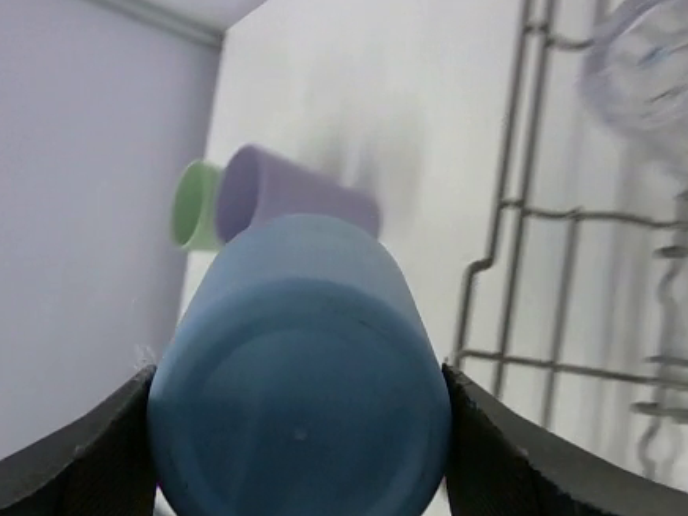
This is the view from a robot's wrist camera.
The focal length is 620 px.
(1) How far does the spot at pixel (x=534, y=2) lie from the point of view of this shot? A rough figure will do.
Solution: About 46 cm.
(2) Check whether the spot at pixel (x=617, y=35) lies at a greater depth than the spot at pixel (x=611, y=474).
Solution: Yep
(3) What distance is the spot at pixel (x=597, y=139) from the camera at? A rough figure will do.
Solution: Roughly 39 cm.
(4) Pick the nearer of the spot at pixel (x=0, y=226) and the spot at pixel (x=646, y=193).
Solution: The spot at pixel (x=646, y=193).
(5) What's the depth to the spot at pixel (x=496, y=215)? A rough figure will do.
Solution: 44 cm, roughly.
